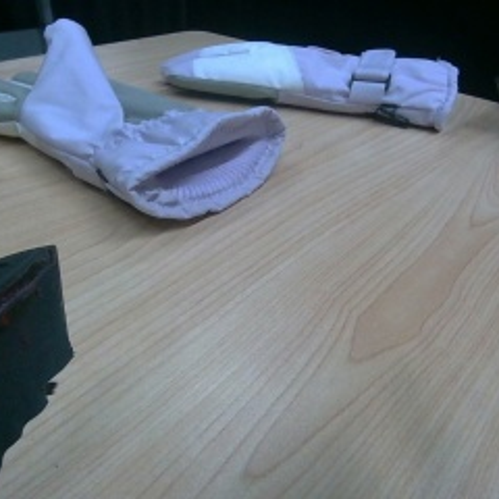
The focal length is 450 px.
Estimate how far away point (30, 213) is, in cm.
23.7
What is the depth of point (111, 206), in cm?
24.6
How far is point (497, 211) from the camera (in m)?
0.260
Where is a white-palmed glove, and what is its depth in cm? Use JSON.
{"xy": [377, 84], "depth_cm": 35.5}
